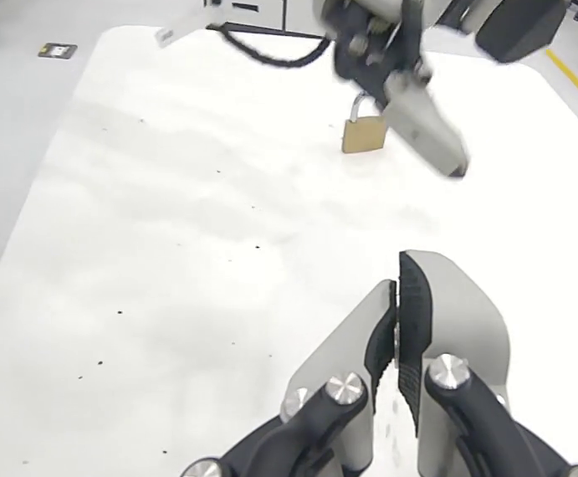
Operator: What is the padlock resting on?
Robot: The padlock is on the white table.
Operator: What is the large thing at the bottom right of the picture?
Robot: It is a robot gripper with two grey and black fingers.
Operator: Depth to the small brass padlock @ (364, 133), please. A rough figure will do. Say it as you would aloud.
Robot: Fifteen inches
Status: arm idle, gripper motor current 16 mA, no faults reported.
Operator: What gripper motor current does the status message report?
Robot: The status message reports a gripper motor current of 16 mA.
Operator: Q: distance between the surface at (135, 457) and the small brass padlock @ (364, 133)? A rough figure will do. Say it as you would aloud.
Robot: Thirteen inches
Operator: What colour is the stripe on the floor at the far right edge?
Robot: Yellow
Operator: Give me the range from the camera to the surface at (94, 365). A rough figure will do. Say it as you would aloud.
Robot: Ten inches
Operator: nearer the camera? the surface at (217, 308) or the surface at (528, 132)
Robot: The surface at (217, 308)
